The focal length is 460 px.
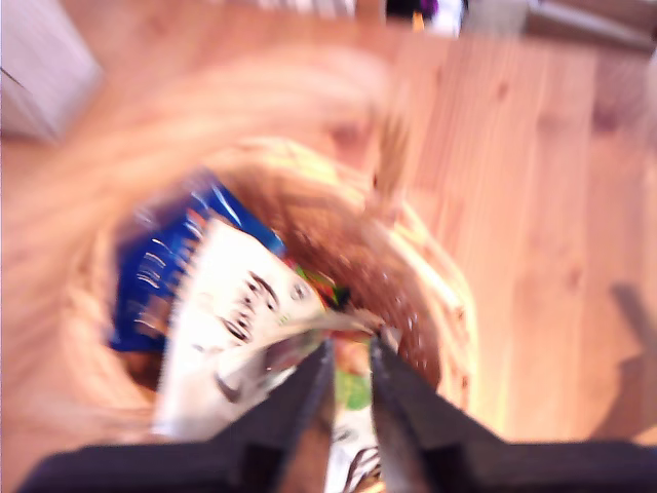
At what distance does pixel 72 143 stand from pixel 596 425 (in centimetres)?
48.8

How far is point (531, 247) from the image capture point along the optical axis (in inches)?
14.41

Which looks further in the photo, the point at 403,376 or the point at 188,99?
the point at 188,99

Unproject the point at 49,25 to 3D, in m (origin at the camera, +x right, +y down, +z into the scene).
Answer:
(-0.249, -0.197, 0.403)

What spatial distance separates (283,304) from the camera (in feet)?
0.876

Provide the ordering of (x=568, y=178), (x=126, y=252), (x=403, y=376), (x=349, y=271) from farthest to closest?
(x=568, y=178)
(x=349, y=271)
(x=126, y=252)
(x=403, y=376)

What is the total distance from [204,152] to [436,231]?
220 millimetres

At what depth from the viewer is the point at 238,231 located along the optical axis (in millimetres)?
266

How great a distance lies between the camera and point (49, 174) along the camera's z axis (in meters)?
0.423

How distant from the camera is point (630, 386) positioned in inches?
12.37

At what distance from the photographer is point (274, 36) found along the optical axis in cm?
49.0

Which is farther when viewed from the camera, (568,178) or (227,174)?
(568,178)

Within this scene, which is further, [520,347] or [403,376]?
[520,347]

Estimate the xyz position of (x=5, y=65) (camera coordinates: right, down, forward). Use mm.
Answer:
(-267, -151, 374)

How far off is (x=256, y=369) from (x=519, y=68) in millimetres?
387

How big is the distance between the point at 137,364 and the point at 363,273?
137 millimetres

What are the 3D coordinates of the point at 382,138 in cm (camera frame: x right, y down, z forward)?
(4.3, -10.4, 42.2)

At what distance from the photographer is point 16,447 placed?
1.043 feet

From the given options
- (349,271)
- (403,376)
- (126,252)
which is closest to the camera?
(403,376)

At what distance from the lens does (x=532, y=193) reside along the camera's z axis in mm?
388

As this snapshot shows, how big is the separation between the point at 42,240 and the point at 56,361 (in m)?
0.109

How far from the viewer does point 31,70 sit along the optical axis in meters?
0.399

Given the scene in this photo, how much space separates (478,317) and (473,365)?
13.7 centimetres
